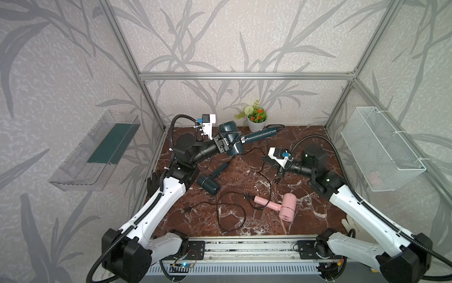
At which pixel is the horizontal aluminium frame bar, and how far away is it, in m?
(346, 75), 0.951 m
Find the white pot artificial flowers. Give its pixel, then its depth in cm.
(256, 117), 107.7 cm
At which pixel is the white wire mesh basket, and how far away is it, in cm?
(385, 160), 64.6 cm
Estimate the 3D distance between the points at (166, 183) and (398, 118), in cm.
94.5
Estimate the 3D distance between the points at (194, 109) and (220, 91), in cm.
23.1
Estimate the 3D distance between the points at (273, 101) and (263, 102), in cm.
6.4
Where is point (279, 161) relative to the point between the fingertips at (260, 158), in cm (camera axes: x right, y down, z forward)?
4.9, 0.0, -9.9
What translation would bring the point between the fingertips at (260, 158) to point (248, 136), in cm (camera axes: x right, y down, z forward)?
-5.2, -8.4, -5.3
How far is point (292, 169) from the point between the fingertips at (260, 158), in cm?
13.1
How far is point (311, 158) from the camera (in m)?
0.537
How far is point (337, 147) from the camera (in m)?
1.172
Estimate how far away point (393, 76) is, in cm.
75.8
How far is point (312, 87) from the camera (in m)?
1.047
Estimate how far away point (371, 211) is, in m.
0.450
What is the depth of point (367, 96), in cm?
85.9
